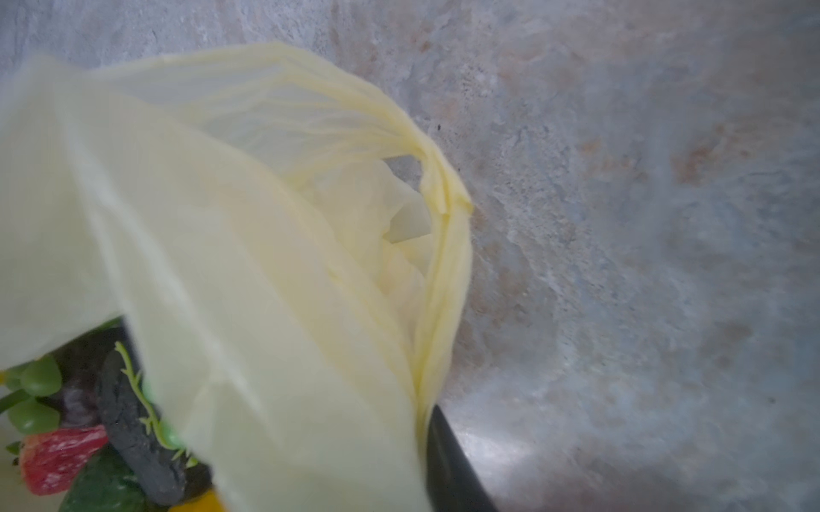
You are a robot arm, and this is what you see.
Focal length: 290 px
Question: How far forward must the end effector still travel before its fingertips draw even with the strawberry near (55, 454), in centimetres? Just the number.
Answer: 4.1

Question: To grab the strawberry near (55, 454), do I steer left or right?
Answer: left

